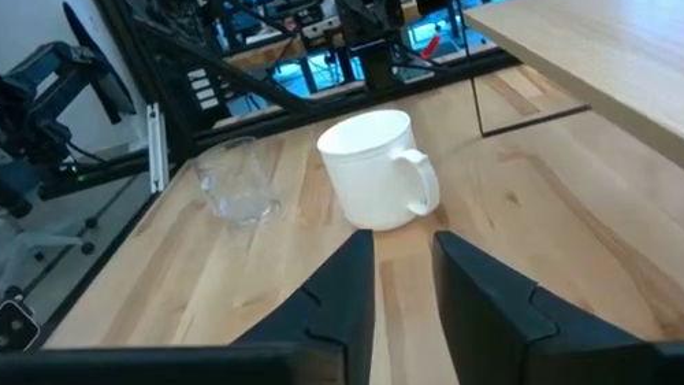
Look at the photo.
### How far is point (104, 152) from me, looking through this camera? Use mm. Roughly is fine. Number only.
896

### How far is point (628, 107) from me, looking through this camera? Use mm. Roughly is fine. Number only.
171

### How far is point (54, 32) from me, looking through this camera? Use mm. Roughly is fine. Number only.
3373

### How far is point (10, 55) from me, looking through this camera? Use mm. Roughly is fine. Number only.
3372

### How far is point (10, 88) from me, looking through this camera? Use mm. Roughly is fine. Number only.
743

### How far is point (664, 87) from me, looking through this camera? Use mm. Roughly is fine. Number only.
174

